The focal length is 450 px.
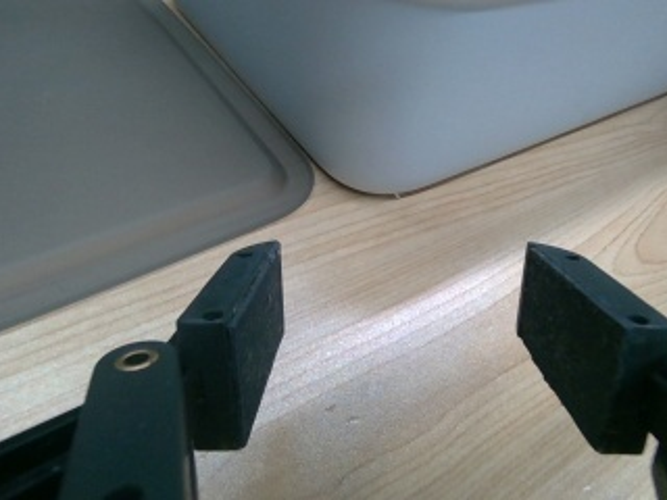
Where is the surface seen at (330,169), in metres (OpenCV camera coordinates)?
(-0.001, -0.031, 0.177)

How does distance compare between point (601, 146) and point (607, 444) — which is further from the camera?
point (601, 146)

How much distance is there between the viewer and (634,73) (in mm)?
212

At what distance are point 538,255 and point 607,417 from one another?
0.113 feet

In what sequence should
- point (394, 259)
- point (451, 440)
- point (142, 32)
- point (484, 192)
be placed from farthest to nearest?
1. point (142, 32)
2. point (484, 192)
3. point (394, 259)
4. point (451, 440)

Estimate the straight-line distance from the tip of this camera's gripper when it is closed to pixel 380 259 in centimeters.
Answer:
4.6

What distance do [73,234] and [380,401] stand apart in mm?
113

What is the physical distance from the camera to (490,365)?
0.441 ft

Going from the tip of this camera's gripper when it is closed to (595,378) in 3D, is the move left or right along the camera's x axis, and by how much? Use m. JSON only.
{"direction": "right", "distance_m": 0.027}

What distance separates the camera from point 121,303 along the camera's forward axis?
0.456 ft

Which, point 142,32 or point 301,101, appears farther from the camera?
point 142,32

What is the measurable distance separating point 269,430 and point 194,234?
0.073 m

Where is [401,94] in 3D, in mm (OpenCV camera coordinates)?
(21, -48, 140)

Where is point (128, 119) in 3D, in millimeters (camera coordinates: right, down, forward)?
(-86, -55, 195)

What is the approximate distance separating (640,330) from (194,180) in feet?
0.502

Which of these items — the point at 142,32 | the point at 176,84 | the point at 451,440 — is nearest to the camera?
the point at 451,440

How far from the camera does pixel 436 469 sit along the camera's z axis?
11.4cm

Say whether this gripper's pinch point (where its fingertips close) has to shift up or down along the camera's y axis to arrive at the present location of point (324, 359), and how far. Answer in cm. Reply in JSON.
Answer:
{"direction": "down", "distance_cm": 2.4}

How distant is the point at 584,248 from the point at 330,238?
0.099 m

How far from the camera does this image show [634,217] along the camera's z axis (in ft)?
0.605

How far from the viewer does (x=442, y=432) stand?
0.121m

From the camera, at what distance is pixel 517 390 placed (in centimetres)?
13.0

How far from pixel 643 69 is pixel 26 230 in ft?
0.897

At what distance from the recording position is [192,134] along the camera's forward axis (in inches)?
7.59

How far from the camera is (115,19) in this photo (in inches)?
9.86

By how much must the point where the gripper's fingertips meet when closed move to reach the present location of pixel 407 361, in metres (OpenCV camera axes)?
(0.006, 0.026, 0.021)

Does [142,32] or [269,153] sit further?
[142,32]
